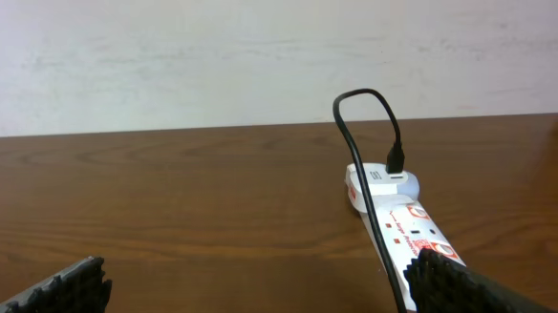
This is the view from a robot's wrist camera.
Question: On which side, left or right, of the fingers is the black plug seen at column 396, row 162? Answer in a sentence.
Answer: Aligning the TCP with the black plug seen at column 396, row 162 requires a shift to the right.

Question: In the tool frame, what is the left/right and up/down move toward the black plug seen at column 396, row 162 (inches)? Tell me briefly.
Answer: It's 6.1 inches to the right and 2.3 inches down.

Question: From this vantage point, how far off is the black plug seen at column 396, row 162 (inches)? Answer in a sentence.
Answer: Measured from the camera, the black plug seen at column 396, row 162 is 13.0 inches away.

